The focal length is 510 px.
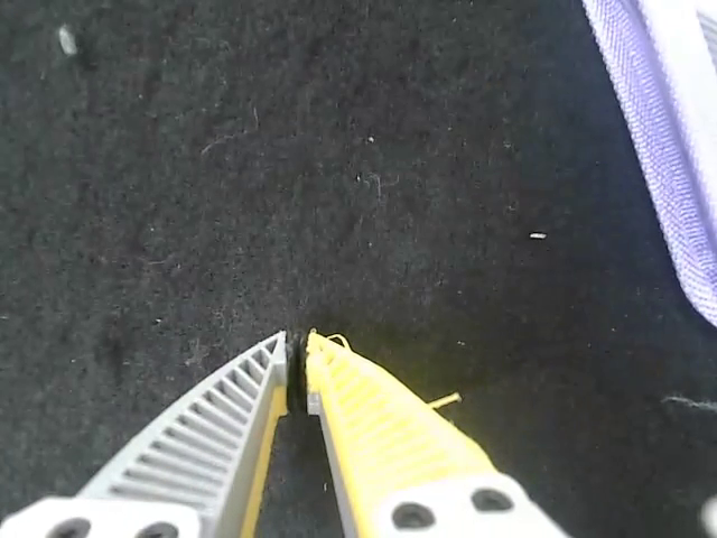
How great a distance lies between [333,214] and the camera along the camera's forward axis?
0.469ft

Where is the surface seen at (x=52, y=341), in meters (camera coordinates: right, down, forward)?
(-0.081, 0.021, 0.141)

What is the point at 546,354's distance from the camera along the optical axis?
0.138m

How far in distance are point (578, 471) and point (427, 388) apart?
4.5 cm

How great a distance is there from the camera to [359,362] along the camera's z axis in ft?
0.379

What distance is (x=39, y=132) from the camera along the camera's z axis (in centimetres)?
14.7

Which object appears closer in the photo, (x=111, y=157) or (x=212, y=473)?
(x=212, y=473)

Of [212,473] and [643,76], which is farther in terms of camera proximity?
[643,76]

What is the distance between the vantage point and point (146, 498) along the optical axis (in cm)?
7.8

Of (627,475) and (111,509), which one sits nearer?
(111,509)

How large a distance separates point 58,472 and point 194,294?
0.195 feet

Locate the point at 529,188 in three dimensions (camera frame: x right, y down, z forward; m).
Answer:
(0.051, -0.021, 0.143)

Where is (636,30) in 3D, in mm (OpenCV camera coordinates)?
(81, -65, 142)

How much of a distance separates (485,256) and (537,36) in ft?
0.214

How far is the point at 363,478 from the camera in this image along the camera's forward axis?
3.32 inches

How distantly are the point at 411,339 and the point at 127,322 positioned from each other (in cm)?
7.8

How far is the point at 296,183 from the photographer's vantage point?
145 mm

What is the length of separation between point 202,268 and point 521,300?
0.291ft

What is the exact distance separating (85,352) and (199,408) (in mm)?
58

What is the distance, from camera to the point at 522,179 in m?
0.143

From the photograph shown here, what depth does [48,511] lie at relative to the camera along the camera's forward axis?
0.070m
